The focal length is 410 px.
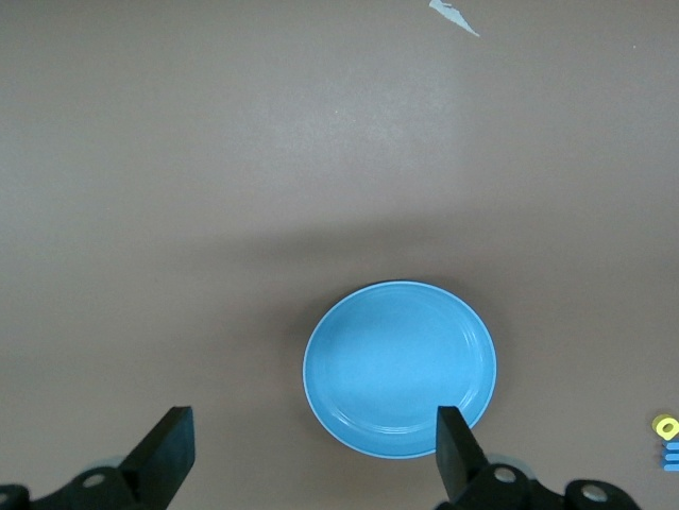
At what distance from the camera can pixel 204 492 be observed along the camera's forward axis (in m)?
0.474

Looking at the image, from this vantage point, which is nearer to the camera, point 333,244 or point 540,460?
point 333,244

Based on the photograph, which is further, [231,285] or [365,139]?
[231,285]

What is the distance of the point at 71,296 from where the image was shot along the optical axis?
433 millimetres

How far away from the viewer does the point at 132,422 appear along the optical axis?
0.459 metres

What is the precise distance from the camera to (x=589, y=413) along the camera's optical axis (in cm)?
44.8

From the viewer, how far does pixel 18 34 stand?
386mm

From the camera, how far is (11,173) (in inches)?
16.15

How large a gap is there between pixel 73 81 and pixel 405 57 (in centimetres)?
31.6

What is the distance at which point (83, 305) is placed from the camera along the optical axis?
435mm

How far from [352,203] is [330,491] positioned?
332mm

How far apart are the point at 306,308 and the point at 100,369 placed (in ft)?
0.782

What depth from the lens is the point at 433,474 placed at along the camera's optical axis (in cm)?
46.5

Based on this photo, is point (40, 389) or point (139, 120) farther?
point (40, 389)

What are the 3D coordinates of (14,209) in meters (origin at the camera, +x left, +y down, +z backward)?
(0.330, -0.046, -0.417)

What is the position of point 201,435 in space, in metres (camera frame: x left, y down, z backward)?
(0.156, 0.203, -0.460)

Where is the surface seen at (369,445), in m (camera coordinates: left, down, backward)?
(-0.032, 0.204, -0.436)

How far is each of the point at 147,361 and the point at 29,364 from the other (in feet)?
0.431

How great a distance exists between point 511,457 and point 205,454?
0.348m

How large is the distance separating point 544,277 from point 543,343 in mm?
72

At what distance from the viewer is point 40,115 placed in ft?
1.310
